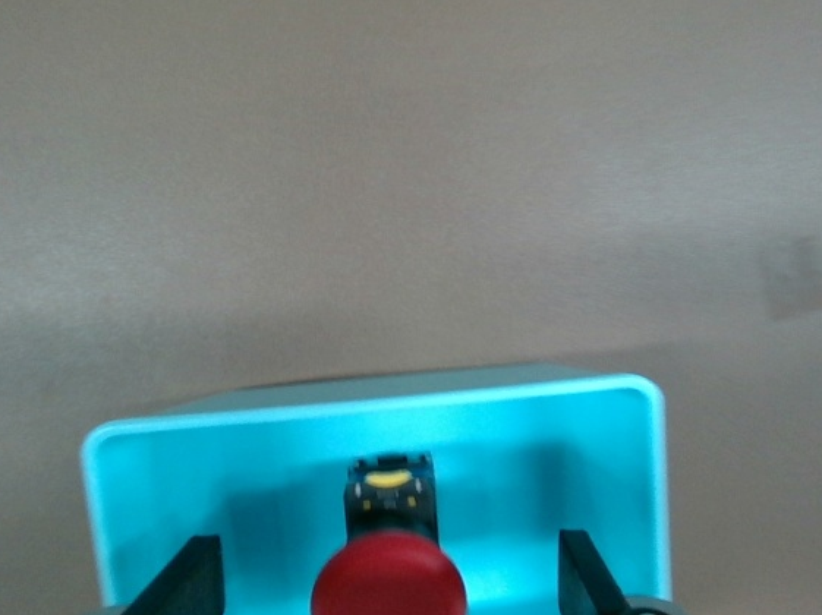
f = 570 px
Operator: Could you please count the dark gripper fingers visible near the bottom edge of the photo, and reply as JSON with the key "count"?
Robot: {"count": 2}
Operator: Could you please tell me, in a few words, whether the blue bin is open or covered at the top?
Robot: Open at the top
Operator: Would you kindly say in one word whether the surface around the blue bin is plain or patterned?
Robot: Plain
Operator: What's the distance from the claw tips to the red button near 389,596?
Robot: 1.3 inches
